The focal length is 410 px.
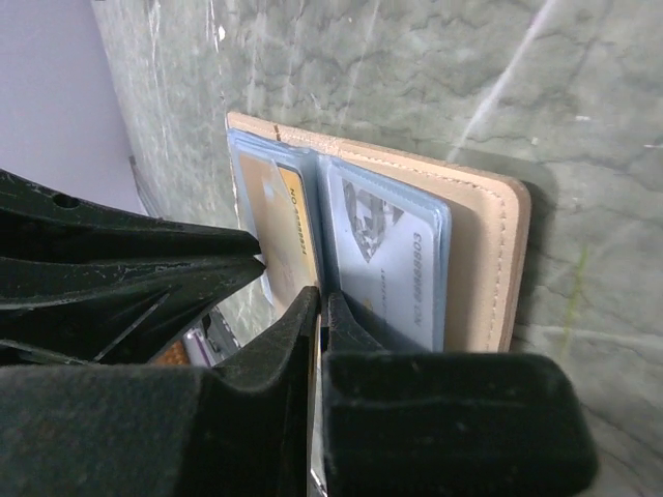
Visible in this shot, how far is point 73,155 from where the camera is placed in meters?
0.633

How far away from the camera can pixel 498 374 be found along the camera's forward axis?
0.034 meters

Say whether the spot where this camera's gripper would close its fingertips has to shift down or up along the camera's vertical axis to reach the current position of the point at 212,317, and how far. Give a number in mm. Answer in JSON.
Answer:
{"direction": "down", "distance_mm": 60}

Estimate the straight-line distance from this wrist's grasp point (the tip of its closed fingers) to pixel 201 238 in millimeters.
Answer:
70

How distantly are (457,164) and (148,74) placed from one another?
360mm

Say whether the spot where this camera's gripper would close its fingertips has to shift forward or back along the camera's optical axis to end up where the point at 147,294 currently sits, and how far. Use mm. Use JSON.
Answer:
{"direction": "forward", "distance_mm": 20}

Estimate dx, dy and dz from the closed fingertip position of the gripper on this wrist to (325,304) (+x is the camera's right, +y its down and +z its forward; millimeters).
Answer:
(-1, 3, -13)

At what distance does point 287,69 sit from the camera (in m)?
0.144

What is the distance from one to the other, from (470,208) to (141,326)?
0.153m

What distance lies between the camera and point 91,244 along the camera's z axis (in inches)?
6.69

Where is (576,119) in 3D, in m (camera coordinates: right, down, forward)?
(0.039, -0.021, 0.067)

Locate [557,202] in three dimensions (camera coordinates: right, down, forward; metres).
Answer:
(0.040, -0.008, 0.073)

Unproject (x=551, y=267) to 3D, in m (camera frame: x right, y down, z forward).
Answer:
(0.041, 0.004, 0.078)

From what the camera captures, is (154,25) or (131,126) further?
(131,126)

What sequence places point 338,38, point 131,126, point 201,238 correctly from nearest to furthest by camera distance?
point 338,38 → point 201,238 → point 131,126

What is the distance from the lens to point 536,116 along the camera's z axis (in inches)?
2.84

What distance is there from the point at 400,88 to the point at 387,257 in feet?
0.140

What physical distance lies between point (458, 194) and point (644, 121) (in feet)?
0.117

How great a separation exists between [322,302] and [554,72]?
0.325ft

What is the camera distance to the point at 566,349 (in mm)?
81

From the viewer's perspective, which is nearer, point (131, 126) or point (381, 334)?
point (381, 334)

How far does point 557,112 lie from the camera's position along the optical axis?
0.225 ft

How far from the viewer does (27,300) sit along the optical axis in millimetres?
137

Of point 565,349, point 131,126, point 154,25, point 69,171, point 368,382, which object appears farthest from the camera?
point 69,171

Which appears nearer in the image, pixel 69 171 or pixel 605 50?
pixel 605 50

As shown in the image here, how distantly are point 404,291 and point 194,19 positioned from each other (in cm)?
19.3

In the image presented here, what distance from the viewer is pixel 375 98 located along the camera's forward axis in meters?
0.108
